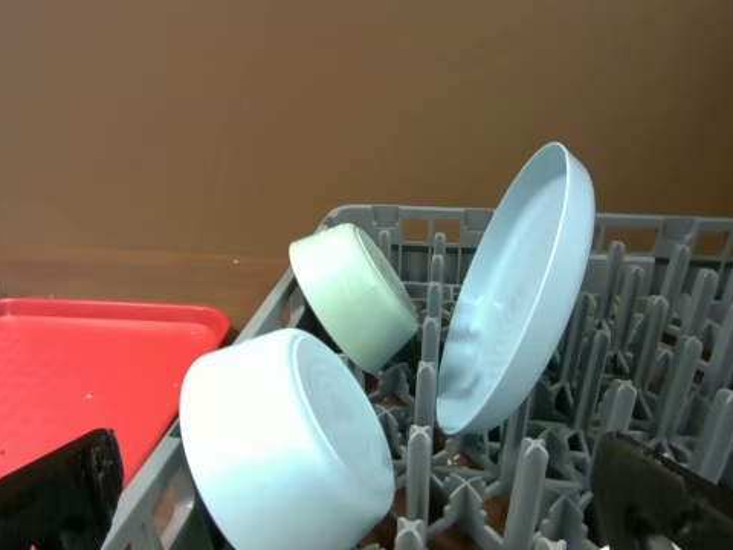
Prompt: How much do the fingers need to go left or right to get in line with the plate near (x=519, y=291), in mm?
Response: Roughly 112 millimeters to the right for the plate near (x=519, y=291).

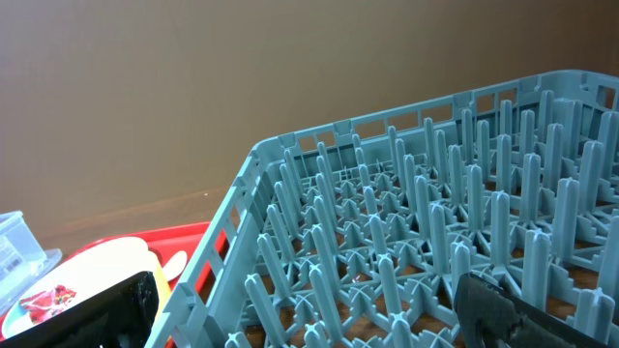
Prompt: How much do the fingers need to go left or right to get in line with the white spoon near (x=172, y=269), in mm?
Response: Roughly 184 millimeters to the left for the white spoon near (x=172, y=269).

